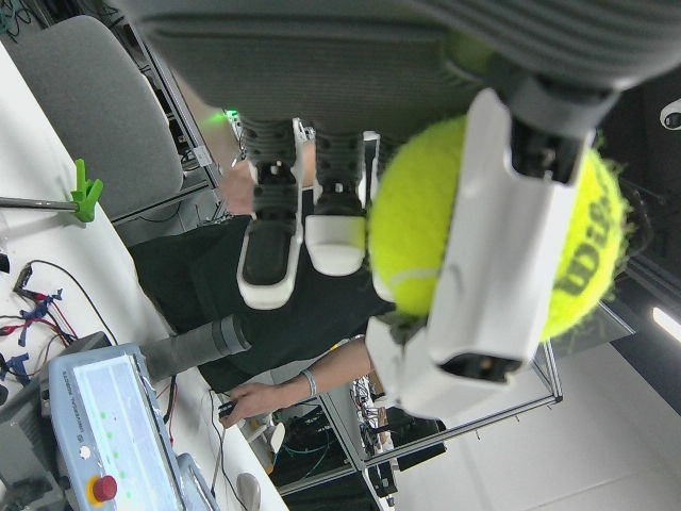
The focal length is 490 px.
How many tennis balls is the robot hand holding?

The hand is holding one tennis ball.

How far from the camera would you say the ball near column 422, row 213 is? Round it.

4 inches

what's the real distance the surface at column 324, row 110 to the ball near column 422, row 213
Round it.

1 inch

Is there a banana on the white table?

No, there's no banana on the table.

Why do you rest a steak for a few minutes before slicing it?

Resting lets the juices settle, so less runs out when you cut it.

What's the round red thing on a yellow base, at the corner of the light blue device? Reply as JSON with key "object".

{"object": "push button"}

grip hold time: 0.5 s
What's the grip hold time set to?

0.5 s

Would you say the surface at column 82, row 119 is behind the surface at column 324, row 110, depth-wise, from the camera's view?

Yes

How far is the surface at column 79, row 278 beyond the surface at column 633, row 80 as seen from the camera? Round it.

33 inches

